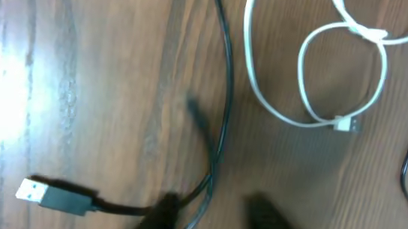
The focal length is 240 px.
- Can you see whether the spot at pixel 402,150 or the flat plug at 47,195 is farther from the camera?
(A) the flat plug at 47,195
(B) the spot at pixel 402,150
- B
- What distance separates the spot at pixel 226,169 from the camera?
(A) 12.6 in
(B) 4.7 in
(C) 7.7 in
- C
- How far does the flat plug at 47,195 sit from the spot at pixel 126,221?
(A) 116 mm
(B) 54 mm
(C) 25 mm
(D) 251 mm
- B
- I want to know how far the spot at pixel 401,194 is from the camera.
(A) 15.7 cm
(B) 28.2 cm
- B
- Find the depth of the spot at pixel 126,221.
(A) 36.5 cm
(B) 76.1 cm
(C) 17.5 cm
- C
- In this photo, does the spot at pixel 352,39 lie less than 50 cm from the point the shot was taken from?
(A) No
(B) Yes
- B
